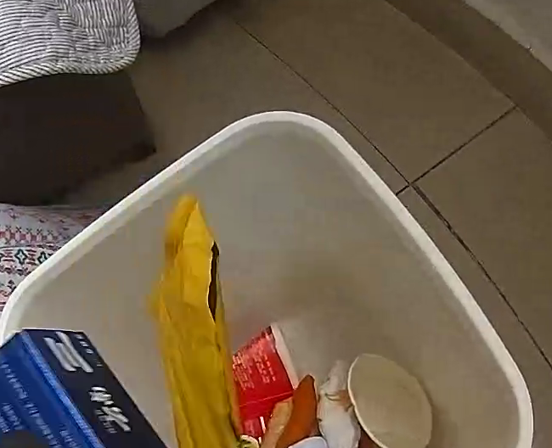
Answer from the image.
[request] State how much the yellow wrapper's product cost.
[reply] Can't tell from the photo.
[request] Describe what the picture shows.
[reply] A white bin on a tiled floor holds a yellow wrapper, a red item, a pale cup and other bits of rubbish, with a dark blue box at the lower left.
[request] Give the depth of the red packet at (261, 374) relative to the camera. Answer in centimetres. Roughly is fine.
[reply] 42
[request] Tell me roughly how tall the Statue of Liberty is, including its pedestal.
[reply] It is about 93 metres tall from the ground to the torch.
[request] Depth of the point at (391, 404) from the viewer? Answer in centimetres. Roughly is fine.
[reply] 37
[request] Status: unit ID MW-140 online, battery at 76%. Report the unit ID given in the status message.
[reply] The unit ID is MW-140.
